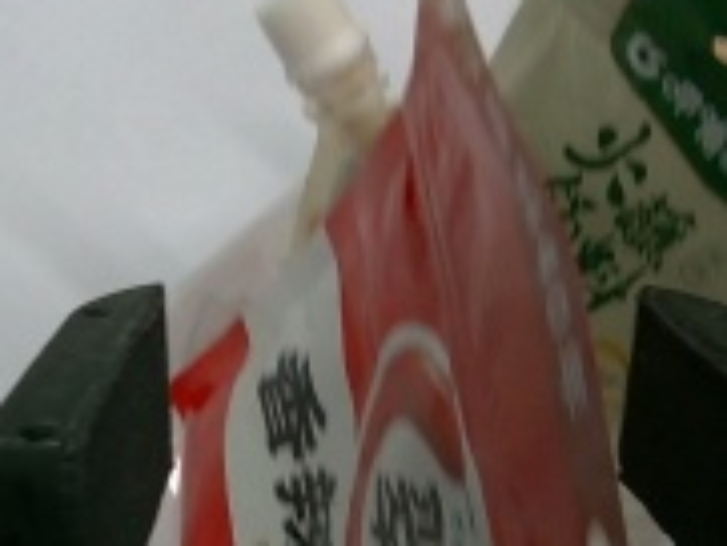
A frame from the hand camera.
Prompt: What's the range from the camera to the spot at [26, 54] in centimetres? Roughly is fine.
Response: ~34 centimetres

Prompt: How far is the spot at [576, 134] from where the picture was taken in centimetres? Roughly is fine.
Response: ~26 centimetres

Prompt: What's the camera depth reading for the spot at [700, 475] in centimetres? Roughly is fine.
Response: ~9 centimetres

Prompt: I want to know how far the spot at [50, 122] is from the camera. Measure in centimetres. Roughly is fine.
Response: ~33 centimetres

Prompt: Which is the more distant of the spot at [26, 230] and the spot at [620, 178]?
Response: the spot at [26, 230]

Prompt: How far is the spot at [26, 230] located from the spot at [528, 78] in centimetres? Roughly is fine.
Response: ~18 centimetres

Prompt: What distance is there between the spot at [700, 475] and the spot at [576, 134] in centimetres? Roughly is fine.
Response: ~18 centimetres

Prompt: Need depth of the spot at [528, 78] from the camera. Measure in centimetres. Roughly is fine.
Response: ~26 centimetres

